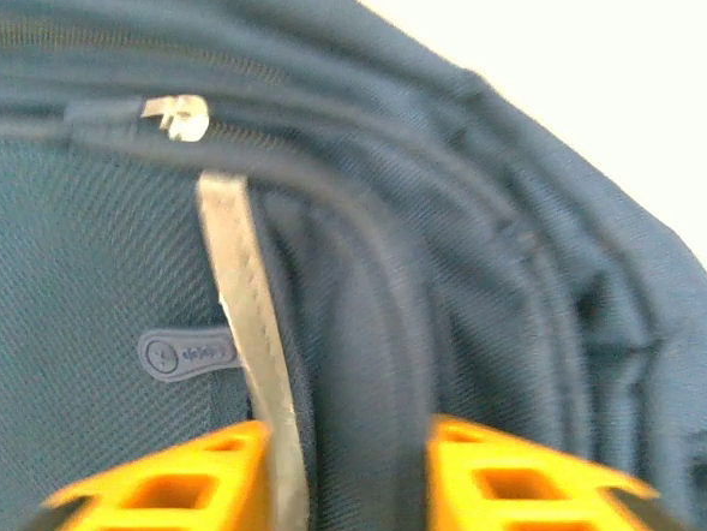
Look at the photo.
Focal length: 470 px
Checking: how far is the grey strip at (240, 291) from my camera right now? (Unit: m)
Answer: 0.088
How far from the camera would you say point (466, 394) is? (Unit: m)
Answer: 0.093
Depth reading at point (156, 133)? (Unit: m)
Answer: 0.092
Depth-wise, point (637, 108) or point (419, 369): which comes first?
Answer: point (419, 369)
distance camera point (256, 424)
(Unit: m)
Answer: 0.085
